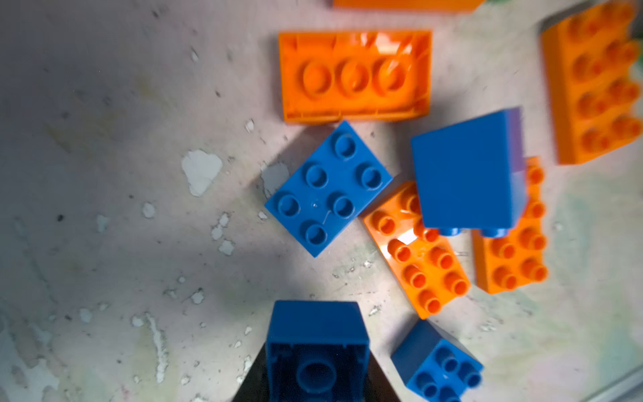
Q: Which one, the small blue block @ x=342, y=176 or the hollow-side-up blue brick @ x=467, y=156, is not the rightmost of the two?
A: The small blue block.
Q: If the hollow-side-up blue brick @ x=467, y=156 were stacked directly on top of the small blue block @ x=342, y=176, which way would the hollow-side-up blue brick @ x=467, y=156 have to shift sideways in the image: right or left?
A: Left.
